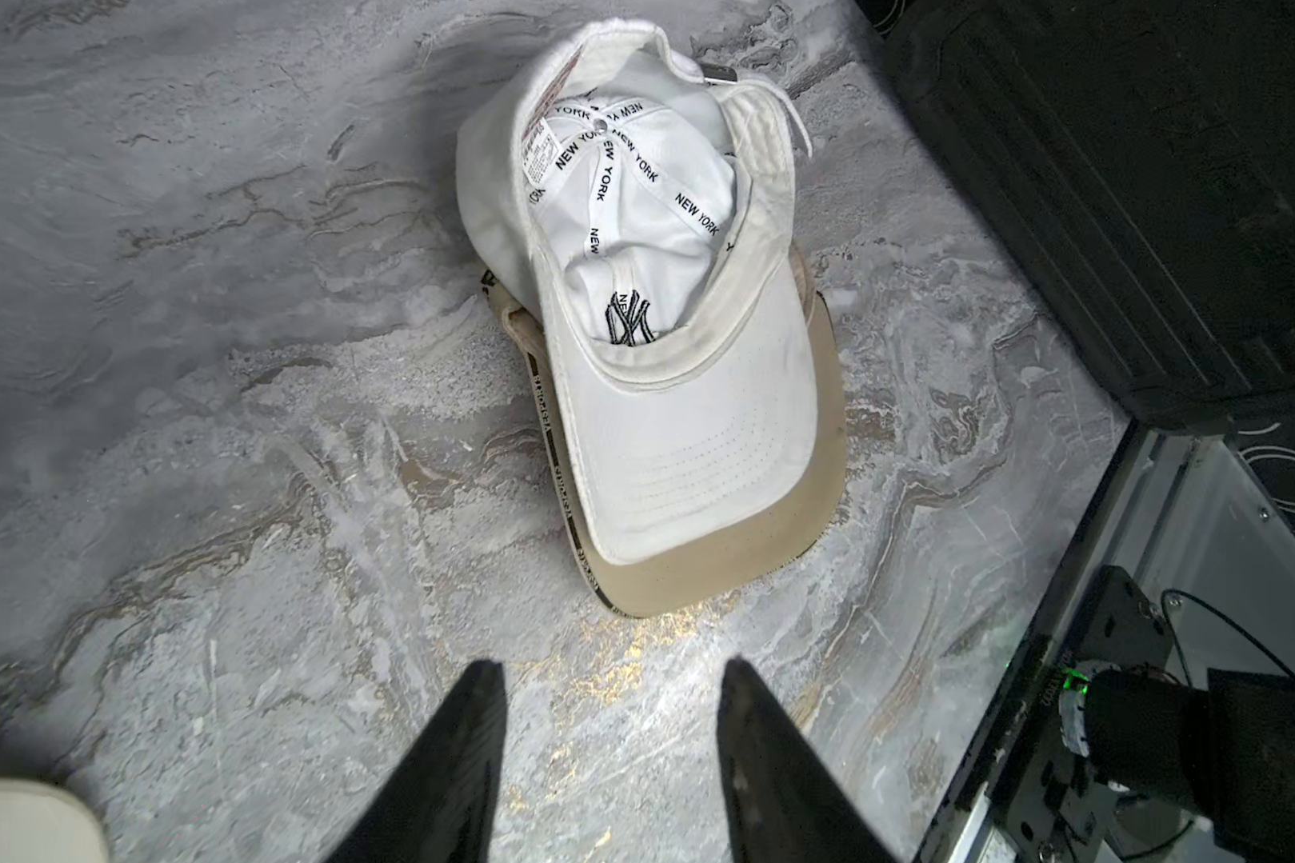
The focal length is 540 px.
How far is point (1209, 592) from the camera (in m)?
0.42
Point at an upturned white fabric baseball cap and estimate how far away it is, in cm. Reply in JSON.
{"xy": [687, 432], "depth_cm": 28.6}
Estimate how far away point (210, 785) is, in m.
0.21
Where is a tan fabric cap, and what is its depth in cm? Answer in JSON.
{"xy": [730, 574], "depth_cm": 28.4}
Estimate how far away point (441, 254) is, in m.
0.29
